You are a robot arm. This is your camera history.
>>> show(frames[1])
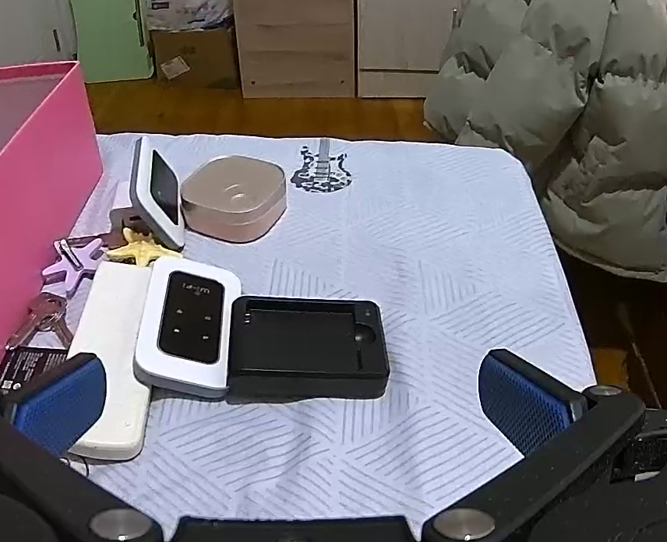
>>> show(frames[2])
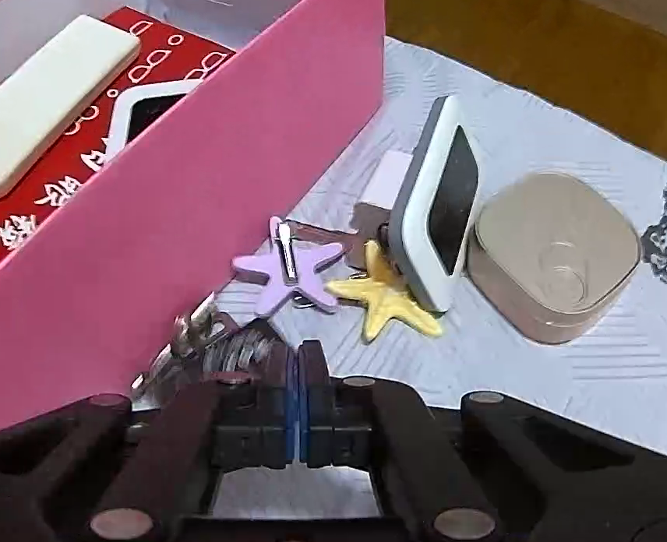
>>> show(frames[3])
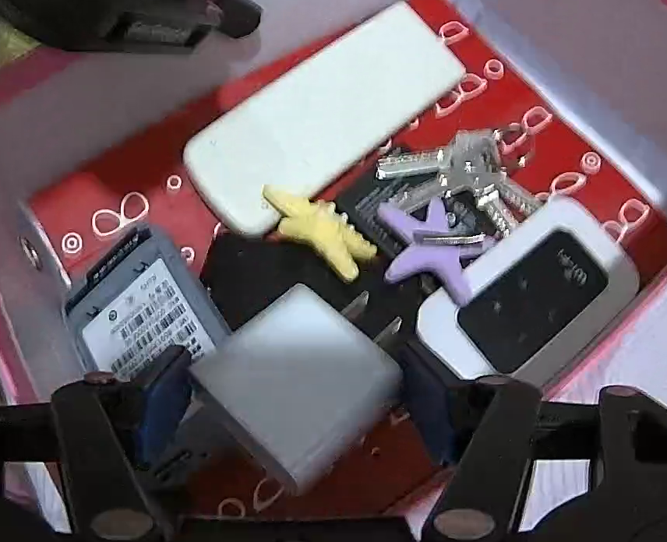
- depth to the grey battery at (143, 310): 21.7 centimeters
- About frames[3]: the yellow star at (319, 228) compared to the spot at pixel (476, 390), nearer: The spot at pixel (476, 390)
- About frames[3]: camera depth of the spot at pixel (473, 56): 29.3 centimeters
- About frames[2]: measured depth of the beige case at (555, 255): 24.5 centimeters
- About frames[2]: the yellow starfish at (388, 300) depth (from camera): 25.5 centimeters
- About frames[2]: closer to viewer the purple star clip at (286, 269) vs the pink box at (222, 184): The pink box
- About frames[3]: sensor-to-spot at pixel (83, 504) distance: 6.1 centimeters
